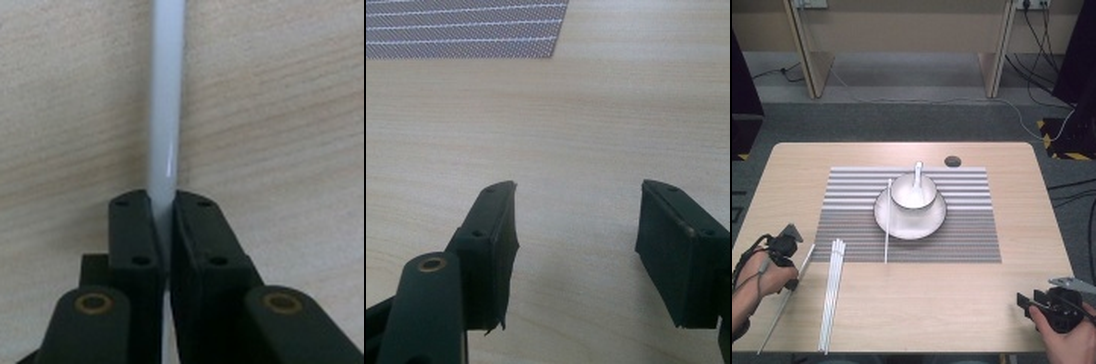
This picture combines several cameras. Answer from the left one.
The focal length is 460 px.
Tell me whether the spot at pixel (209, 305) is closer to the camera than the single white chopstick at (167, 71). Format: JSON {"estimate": true}
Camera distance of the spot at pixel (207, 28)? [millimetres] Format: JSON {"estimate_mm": 104}
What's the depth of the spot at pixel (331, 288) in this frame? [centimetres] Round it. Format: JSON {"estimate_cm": 12}
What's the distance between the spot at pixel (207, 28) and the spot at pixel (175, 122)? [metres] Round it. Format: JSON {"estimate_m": 0.02}
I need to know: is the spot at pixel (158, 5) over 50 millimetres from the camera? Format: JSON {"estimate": true}
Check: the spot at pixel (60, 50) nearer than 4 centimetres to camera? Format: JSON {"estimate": false}
